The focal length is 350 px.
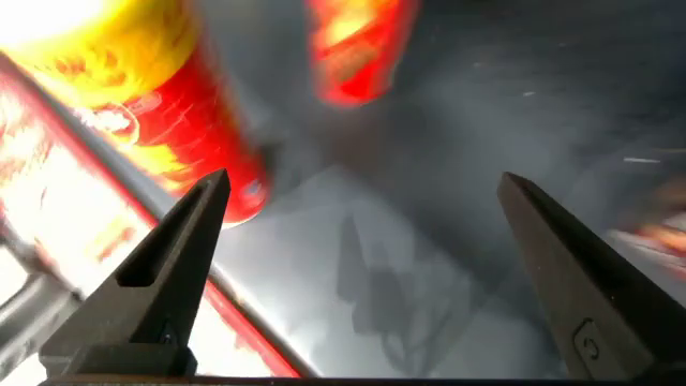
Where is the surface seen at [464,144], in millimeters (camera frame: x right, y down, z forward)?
(130, -51, 370)

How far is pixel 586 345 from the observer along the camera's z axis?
8.0 cm

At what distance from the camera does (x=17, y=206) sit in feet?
1.12

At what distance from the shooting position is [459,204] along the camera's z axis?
342 millimetres

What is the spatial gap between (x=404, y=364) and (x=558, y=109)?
0.897 feet

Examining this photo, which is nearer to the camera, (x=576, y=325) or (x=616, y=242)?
(x=576, y=325)

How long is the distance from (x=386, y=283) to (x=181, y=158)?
19.6 cm

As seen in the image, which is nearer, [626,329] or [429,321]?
[626,329]

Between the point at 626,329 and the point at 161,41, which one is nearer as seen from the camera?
the point at 626,329

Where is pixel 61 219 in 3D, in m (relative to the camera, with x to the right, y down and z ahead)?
(-0.270, 0.026, 0.335)

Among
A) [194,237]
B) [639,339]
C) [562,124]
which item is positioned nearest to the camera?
[639,339]

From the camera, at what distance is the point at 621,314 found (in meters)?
0.07

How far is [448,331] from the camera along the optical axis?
29.2 centimetres

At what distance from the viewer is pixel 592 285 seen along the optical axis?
0.254 feet

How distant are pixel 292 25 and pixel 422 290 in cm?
34.2

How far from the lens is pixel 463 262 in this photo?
0.32m

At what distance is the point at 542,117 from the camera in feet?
1.12

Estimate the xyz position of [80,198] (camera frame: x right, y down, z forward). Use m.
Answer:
(-0.255, 0.006, 0.339)

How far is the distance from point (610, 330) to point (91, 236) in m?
0.39

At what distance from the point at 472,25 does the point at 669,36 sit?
6.80 inches

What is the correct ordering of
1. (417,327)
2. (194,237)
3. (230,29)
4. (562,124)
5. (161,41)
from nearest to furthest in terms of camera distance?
(194,237), (161,41), (417,327), (562,124), (230,29)

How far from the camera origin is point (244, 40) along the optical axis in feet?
1.38

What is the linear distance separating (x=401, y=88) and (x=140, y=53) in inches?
11.88
